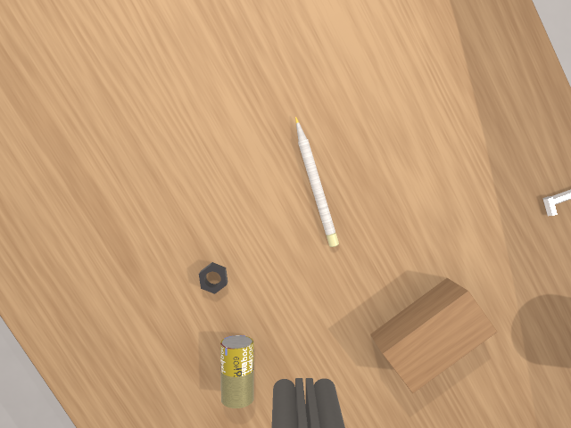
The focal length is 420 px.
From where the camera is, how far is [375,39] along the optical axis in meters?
0.405

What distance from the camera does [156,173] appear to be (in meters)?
0.409

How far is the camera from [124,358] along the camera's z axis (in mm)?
428

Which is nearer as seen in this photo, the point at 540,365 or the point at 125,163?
the point at 125,163

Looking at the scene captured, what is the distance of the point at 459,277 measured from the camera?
0.436m

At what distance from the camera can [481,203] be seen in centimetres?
42.8

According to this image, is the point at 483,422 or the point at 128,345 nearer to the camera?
the point at 128,345

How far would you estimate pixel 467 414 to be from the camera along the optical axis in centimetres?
45.4

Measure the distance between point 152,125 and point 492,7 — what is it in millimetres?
351

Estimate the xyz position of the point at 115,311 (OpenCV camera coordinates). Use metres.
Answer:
(-0.173, 0.099, 0.422)

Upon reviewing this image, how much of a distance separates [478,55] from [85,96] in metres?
0.385

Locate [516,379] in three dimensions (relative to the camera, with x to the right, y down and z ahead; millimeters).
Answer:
(251, 180, 452)

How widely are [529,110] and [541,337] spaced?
0.241m

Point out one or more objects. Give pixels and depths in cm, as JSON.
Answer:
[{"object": "nut", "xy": [207, 283], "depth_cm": 41.4}, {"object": "block", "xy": [433, 333], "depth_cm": 39.1}, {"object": "pen", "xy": [317, 186], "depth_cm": 40.8}, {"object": "battery", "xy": [236, 371], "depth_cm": 40.1}, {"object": "hex key", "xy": [555, 201], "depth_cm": 42.3}]

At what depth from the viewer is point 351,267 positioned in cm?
42.9

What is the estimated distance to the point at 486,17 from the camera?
408 mm

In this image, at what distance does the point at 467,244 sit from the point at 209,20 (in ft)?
1.119
